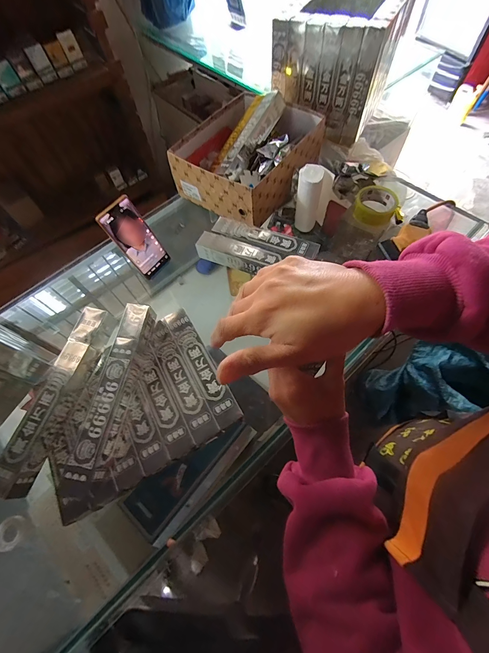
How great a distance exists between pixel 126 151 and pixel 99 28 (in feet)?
1.37

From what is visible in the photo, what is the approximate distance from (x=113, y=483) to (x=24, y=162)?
141.9 cm

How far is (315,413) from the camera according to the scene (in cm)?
27.5

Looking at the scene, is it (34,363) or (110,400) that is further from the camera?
(34,363)

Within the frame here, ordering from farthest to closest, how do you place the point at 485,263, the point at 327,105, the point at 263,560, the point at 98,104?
the point at 98,104
the point at 263,560
the point at 327,105
the point at 485,263

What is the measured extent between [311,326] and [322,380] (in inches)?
3.96

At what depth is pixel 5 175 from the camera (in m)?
1.17

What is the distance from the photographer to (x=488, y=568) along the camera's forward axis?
0.540 feet

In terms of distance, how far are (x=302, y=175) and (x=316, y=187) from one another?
0.119 ft

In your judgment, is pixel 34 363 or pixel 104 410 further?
pixel 34 363

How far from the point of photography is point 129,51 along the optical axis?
1246mm

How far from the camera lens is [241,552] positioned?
3.338 ft

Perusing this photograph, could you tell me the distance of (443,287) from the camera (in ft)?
0.64

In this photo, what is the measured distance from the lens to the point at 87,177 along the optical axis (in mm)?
1339

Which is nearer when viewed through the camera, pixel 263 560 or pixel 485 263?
pixel 485 263

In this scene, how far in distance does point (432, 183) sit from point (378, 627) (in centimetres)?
229.0

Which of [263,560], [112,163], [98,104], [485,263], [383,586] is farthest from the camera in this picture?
[112,163]

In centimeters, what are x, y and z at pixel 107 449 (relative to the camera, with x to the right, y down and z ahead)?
(-20.0, 18.0, 41.0)

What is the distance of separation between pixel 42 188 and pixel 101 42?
616 millimetres

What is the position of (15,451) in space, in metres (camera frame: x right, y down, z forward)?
(-0.323, 0.175, 0.395)

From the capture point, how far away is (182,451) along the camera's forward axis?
0.42 m

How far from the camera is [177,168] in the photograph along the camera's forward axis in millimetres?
631

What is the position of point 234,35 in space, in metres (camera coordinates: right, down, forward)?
(-0.039, -1.169, 1.126)
